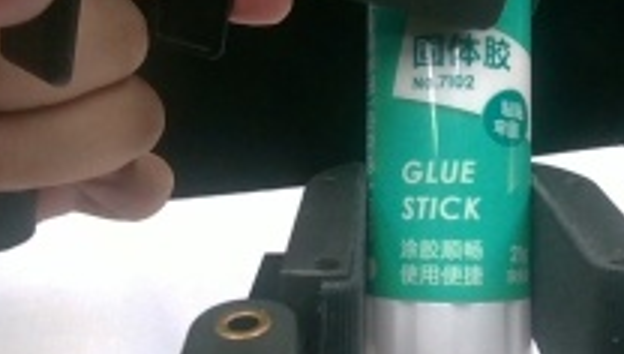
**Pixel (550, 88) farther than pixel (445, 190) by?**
Estimated 121.6 cm.

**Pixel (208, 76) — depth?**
Somewhere near 108.9 cm.

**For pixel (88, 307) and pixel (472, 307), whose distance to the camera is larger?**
Pixel (88, 307) is deeper.

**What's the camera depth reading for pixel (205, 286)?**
31.6 cm or so.

